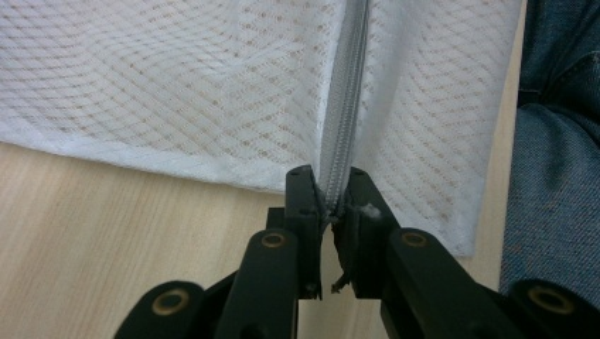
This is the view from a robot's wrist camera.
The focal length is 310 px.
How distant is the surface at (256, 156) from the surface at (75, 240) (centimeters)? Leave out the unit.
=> 8.5
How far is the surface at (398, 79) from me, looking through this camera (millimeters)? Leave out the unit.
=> 140
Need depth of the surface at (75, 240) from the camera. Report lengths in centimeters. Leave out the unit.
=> 13.0
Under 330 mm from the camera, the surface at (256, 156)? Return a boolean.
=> True
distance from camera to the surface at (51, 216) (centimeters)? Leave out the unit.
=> 13.3
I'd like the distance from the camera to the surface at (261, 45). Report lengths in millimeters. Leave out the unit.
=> 149
